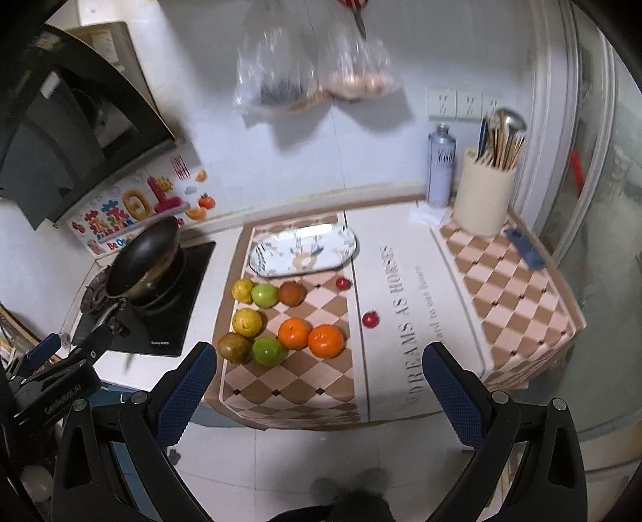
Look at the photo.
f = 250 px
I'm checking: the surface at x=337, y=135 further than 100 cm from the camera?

no

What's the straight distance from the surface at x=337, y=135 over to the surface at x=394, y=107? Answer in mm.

178 mm

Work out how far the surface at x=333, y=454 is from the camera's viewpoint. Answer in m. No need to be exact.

0.92 m

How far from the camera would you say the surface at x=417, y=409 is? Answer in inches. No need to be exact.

19 in

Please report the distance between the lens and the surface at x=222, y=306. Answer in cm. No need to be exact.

59 cm

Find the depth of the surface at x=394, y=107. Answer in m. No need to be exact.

0.53 m

